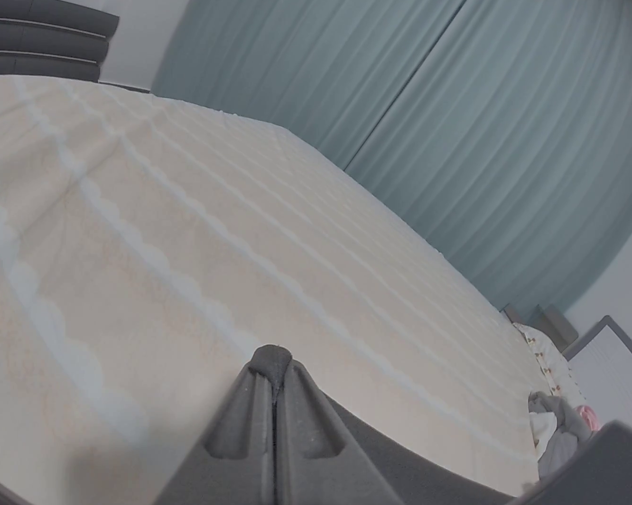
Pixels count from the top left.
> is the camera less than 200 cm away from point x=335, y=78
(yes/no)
Yes
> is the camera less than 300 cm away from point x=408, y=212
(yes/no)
Yes
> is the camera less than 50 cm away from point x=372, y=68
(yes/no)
No
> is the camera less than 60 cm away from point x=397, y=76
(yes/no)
No
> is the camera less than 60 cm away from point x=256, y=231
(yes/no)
Yes
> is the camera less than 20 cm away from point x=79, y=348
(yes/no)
Yes
